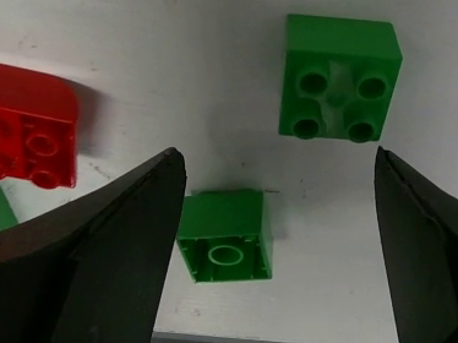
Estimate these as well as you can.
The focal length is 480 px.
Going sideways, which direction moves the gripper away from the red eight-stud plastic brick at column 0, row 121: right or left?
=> Right.
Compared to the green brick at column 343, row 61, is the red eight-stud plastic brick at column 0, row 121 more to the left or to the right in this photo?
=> Left.
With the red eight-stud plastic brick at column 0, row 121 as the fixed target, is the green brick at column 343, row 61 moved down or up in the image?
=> Down.
